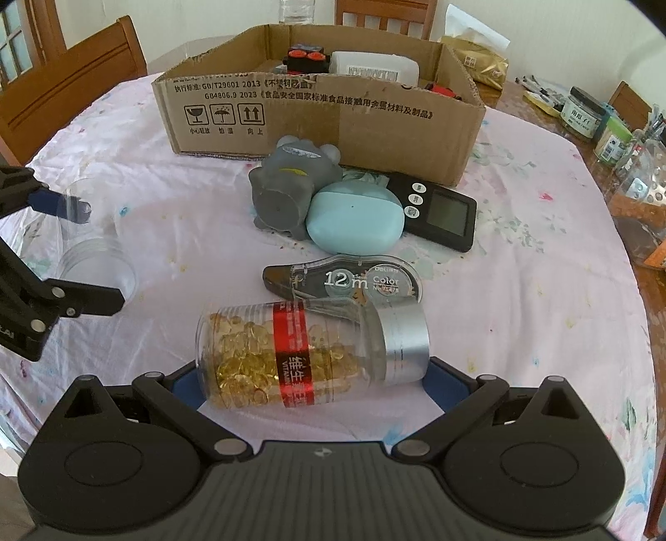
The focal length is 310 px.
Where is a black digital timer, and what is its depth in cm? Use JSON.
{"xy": [440, 214], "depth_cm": 19.8}
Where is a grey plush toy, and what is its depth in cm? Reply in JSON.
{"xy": [287, 179], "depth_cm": 17.1}
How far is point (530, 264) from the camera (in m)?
0.188
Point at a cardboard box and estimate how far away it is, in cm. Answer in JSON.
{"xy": [223, 104], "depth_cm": 19.3}
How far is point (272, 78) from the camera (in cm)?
17.2
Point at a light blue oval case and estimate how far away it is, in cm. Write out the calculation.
Location: (352, 217)
Endpoints: (307, 214), (404, 221)
Size in the image = sqrt((404 - 307)**2 + (221 - 214)**2) = 97 px
True size ~ 5.7 cm
Depth = focal length * true size / size in the image = 310 * 5.7 / 97 = 18.2 cm
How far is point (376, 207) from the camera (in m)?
0.173
